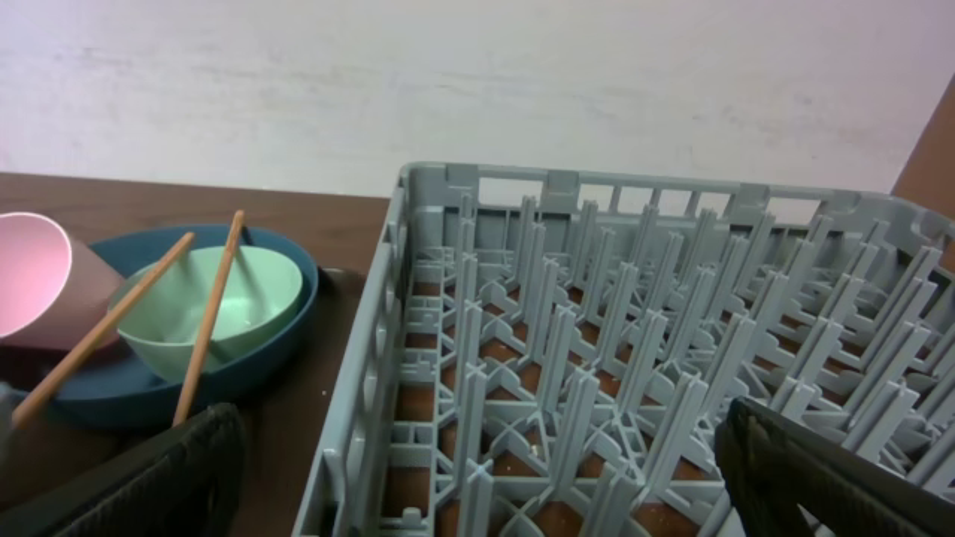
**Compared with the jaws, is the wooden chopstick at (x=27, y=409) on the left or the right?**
The answer is left.

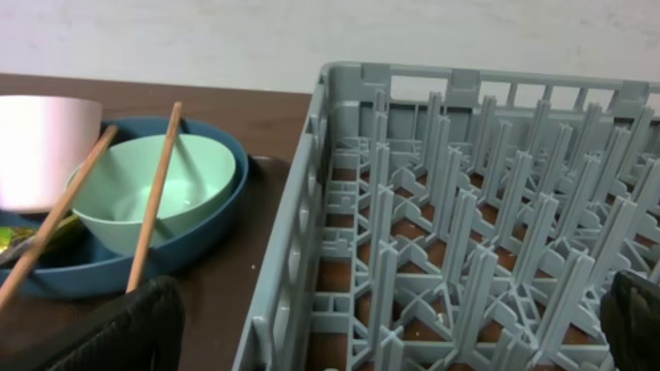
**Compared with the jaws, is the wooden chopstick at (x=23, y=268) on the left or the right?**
The answer is left.

